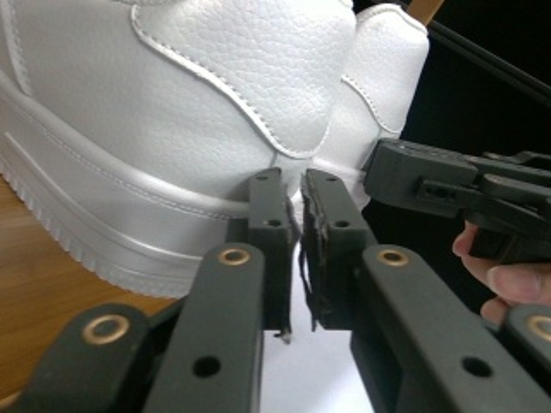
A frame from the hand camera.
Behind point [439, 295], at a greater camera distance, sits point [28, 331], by 20.5 cm.
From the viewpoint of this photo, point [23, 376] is 24.9 cm away.
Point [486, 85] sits 103.6 cm from the camera.
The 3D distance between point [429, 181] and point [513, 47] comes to 106.8 cm.
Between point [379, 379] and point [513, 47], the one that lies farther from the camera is point [513, 47].
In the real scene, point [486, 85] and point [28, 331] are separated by 116.3 cm, point to point.
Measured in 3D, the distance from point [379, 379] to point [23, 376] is 27.3 cm.
